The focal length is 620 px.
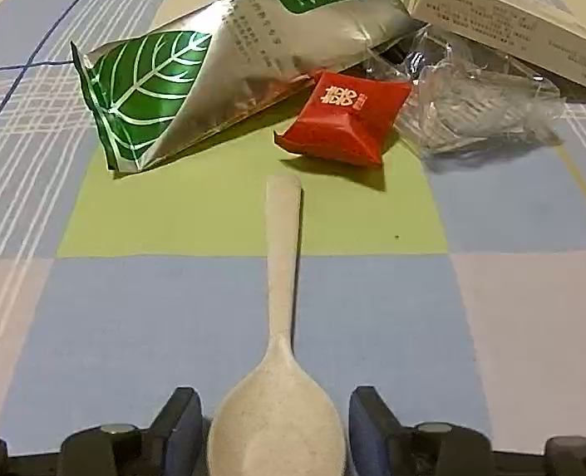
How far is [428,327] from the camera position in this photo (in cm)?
19.3

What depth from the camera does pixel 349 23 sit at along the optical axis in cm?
29.3

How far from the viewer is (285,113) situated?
11.52 inches

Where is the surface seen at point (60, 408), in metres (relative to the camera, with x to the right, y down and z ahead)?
(-0.070, 0.051, 0.173)

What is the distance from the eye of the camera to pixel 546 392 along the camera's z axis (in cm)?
17.2

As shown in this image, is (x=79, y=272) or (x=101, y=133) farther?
(x=101, y=133)

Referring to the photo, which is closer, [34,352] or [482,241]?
[34,352]

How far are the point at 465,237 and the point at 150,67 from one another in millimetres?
157

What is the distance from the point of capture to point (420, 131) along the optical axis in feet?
0.855

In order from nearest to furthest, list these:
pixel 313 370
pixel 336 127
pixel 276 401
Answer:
pixel 276 401, pixel 313 370, pixel 336 127

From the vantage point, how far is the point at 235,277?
0.213 m

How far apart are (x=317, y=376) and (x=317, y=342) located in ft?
0.042

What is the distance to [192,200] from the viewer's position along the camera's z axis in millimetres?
245

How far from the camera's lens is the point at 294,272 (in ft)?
0.698

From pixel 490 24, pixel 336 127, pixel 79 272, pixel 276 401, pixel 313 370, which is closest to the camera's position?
pixel 276 401

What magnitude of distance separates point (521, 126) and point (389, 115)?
63 mm

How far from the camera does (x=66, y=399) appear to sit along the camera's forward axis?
175 mm

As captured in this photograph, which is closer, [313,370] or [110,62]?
[313,370]

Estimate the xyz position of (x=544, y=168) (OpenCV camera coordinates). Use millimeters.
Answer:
(110, -31, 256)

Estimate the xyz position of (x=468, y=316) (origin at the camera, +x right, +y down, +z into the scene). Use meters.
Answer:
(0.057, 0.025, 0.196)

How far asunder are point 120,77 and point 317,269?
137mm

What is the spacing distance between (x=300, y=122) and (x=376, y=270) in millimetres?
75

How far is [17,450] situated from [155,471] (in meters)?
0.087
